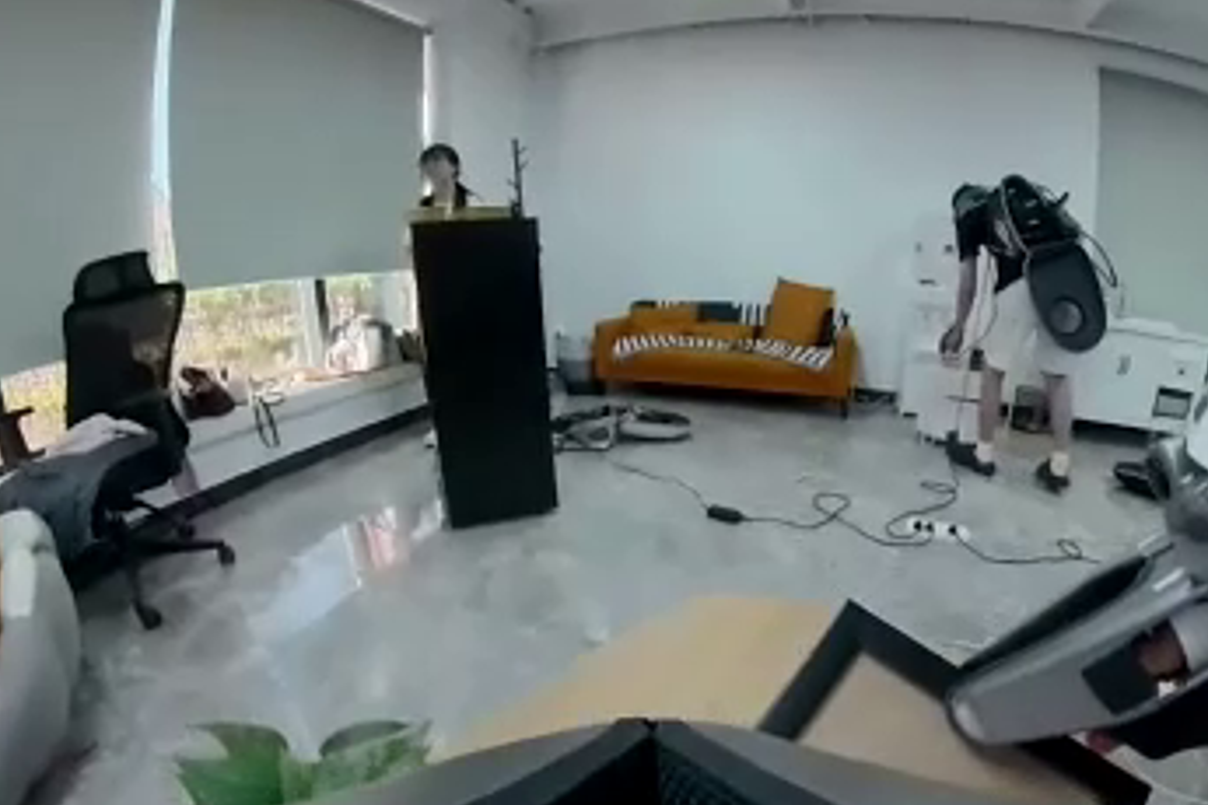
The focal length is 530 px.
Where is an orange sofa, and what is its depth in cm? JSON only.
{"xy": [719, 348], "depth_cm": 329.7}
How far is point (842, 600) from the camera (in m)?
1.42
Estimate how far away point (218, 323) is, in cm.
200.0
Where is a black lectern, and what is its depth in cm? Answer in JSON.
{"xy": [488, 369], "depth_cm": 164.6}
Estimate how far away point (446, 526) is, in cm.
184.1
